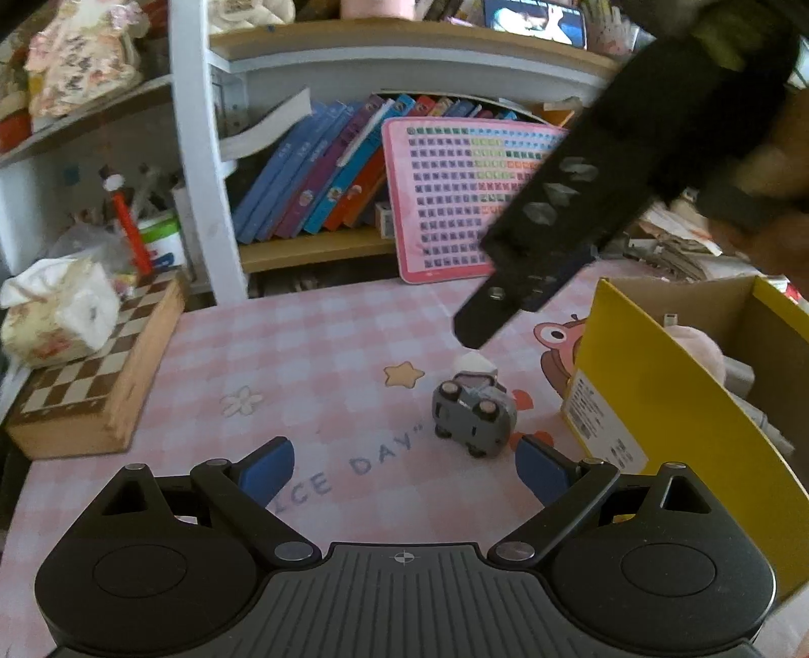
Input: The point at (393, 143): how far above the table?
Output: About 169 mm
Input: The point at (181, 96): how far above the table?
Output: About 269 mm
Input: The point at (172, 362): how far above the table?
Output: About 0 mm
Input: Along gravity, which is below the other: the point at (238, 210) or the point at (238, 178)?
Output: The point at (238, 210)
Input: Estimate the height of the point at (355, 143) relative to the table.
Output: About 169 mm
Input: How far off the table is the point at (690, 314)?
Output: About 84 mm
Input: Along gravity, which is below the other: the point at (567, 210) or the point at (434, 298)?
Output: The point at (434, 298)
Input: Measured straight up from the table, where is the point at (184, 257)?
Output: About 49 mm
